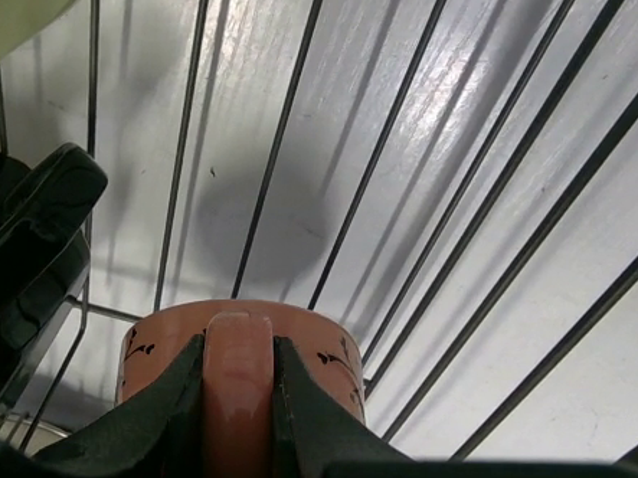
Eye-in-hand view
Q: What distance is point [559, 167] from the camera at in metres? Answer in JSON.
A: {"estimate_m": 0.208}
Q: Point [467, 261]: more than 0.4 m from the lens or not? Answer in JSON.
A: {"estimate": false}
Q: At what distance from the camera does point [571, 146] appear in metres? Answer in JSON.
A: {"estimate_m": 0.203}
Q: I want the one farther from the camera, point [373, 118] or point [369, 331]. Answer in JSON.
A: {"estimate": "point [369, 331]"}
